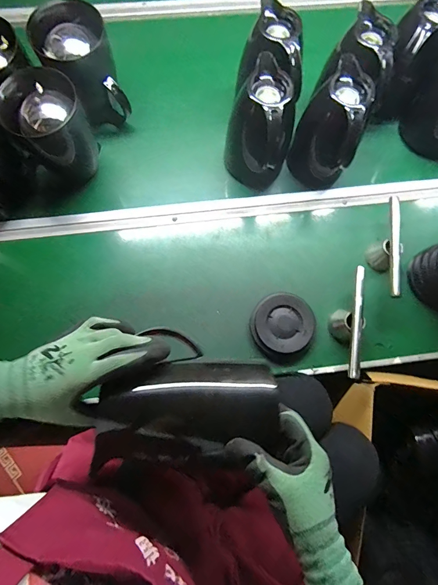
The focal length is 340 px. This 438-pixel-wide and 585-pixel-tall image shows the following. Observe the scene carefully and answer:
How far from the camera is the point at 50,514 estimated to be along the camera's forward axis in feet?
0.983

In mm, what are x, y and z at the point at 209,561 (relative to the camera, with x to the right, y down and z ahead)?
(-12, 357, 452)

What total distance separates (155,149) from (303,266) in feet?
1.396

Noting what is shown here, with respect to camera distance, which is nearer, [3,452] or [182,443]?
[182,443]

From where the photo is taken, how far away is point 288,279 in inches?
26.46

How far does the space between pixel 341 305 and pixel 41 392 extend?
1.765 ft

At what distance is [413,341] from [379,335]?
7.1 centimetres

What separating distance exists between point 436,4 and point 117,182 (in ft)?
2.298

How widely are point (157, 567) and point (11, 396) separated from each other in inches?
8.37

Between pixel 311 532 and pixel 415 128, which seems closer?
pixel 311 532

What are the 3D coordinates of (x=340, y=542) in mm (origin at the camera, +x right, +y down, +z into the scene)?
(112, 231, 314)

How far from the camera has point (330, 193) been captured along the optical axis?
739 mm

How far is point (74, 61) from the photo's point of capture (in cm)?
61.9

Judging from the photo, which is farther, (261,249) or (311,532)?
(261,249)

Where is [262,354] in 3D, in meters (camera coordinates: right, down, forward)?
(0.081, 0.116, 0.640)

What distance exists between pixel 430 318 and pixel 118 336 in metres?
0.604

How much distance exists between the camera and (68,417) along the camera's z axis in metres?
0.356

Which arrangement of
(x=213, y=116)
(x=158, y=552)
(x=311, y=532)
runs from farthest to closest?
(x=213, y=116) → (x=158, y=552) → (x=311, y=532)

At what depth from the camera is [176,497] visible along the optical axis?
46.9 cm

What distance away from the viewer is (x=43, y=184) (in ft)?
2.274

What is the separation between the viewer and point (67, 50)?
0.612 metres

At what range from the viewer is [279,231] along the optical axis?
2.373 feet

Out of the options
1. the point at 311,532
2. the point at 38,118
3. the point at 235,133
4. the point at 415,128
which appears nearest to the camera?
the point at 311,532
